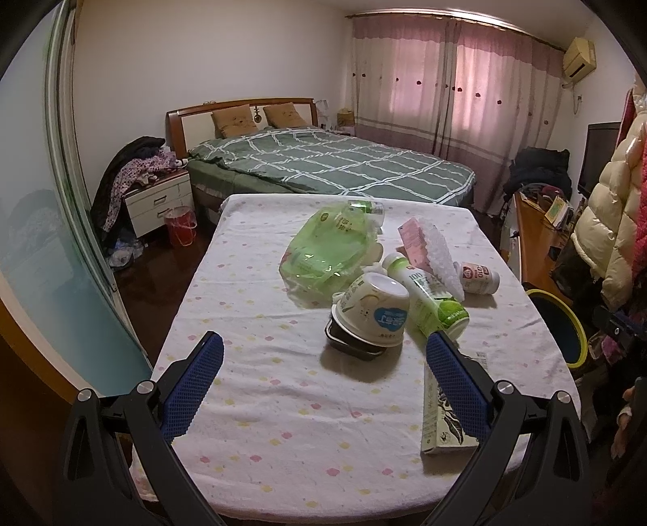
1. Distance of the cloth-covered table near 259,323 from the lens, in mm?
300 millimeters
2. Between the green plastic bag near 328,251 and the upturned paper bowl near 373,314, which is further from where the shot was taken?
the green plastic bag
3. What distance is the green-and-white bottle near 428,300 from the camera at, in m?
0.276 meters
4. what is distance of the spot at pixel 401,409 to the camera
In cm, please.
21.6 centimeters
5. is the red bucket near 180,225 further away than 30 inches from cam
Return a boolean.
true
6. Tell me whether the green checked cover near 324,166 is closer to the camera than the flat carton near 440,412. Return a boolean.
false
